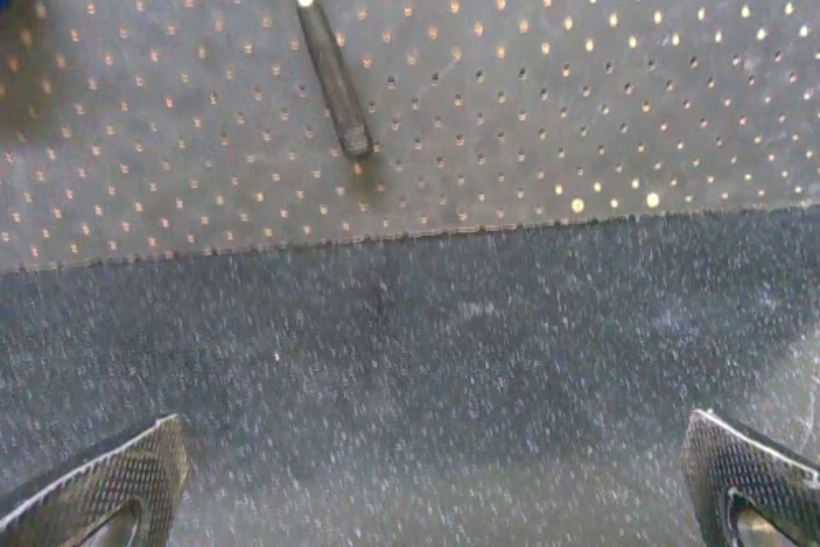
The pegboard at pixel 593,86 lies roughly 280 millimeters from the fingertips.
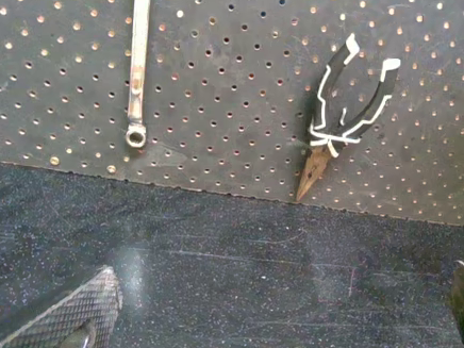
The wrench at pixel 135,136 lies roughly 280 millimeters from the fingertips.
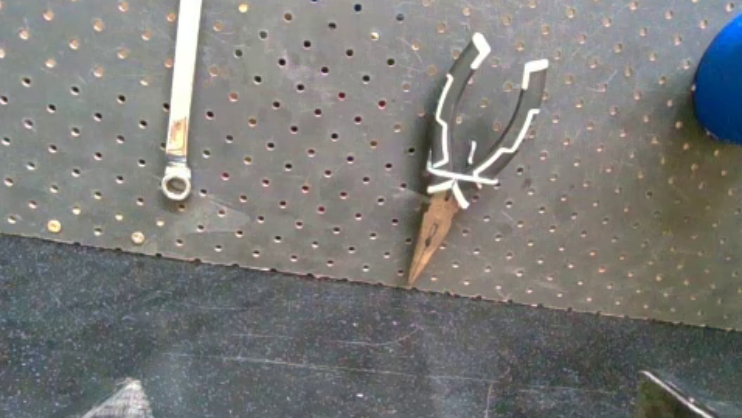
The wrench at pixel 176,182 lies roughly 278 millimeters from the fingertips.
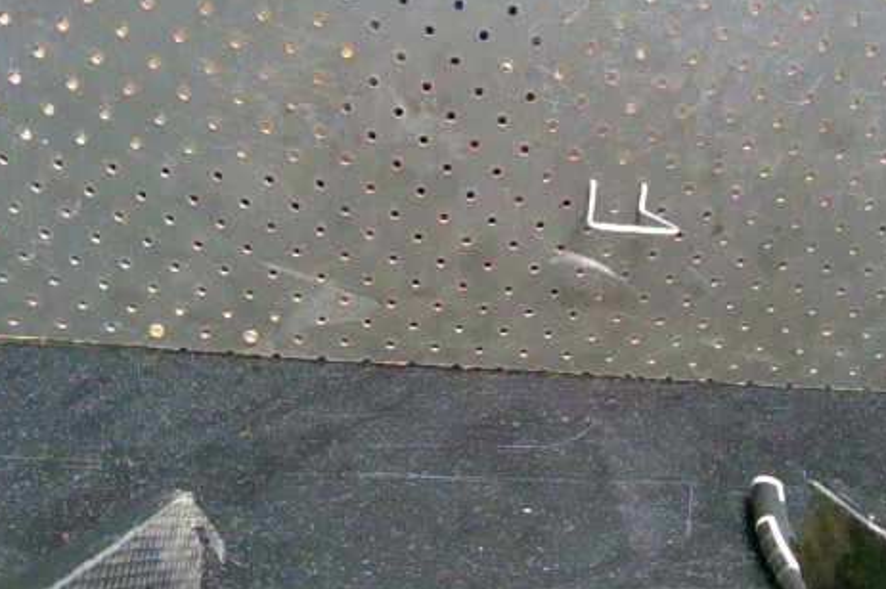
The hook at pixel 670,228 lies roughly 271 millimeters from the fingertips.
